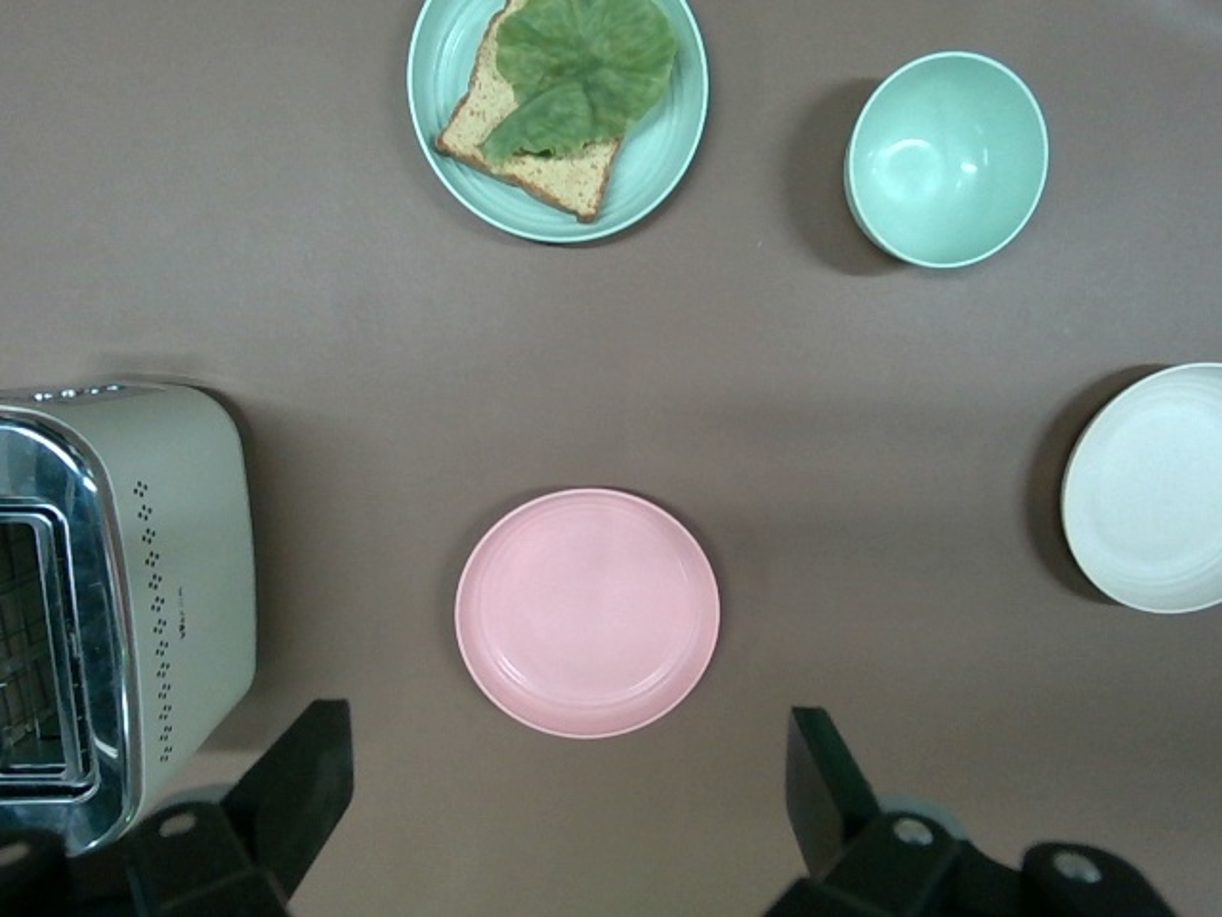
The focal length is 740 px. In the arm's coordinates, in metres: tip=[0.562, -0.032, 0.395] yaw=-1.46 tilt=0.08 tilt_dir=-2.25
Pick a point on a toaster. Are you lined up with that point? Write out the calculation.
Toaster: at (125, 507)
Going straight down, the gripper lands at: (573, 472)
Offset right in the image ≈ -0.236 m
Offset up in the image ≈ 0.013 m, ignoring height (the point only appears below the landing spot because of the viewpoint)
Image right, in the arm's axes = (cos(yaw), sin(yaw)) = (cos(-1.46), sin(-1.46)) = (0.111, -0.994)
Image up, in the arm's axes = (-sin(yaw), cos(yaw)) = (0.994, 0.111)
Move = offset right · image right + offset up · image up = -0.236 · (0.111, -0.994) + 0.013 · (0.994, 0.111) = (-0.013, 0.236) m
Goal = tip + move = (0.562, -0.032) + (-0.013, 0.236) = (0.549, 0.204) m
Distance to move = √((-0.013)² + 0.236²) = 0.236 m
Lined up (within 0.02 m)? 0.236 ≥ 0.02, so no
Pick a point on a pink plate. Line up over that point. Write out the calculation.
Pink plate: at (587, 612)
Going straight down, the gripper lands at: (573, 472)
Offset right in the image ≈ 0.008 m
Offset up in the image ≈ -0.112 m
Image right, in the arm's axes = (cos(yaw), sin(yaw)) = (cos(-1.46), sin(-1.46)) = (0.111, -0.994)
Image up, in the arm's axes = (-sin(yaw), cos(yaw)) = (0.994, 0.111)
Move = offset right · image right + offset up · image up = 0.008 · (0.111, -0.994) + (-0.112) · (0.994, 0.111) = (-0.110, -0.020) m
Goal = tip + move = (0.562, -0.032) + (-0.110, -0.020) = (0.452, -0.052) m
Distance to move = √((-0.110)² + (-0.020)²) = 0.112 m
Lined up already (within 0.02 m)? 0.112 ≥ 0.02, so no
